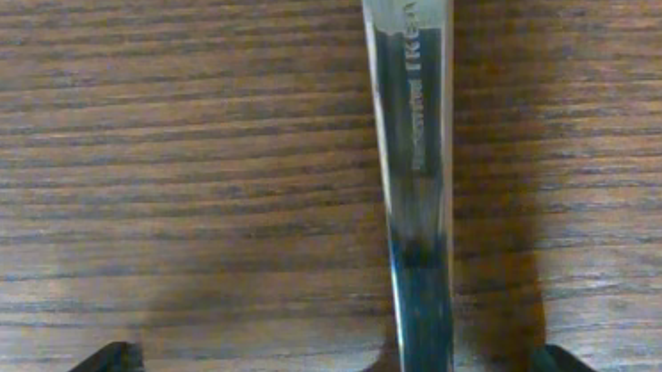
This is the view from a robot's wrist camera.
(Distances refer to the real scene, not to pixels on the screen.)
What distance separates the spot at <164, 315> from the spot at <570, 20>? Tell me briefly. I get 8.1 centimeters.
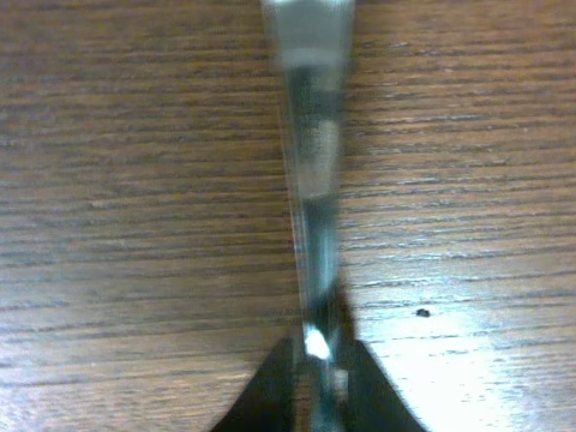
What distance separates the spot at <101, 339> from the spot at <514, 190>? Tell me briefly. I get 10.3 centimeters.
